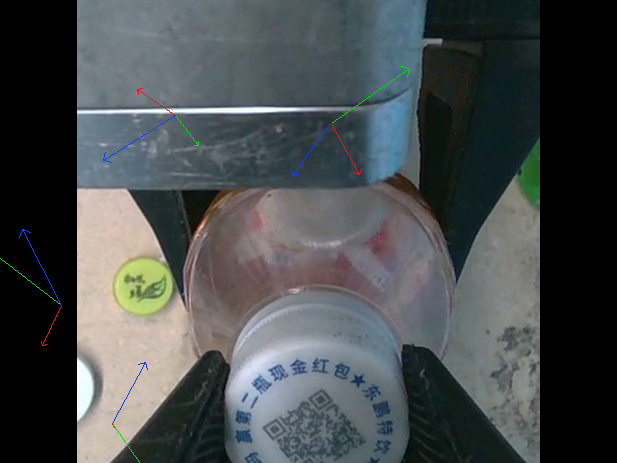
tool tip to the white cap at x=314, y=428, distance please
1.3 centimeters
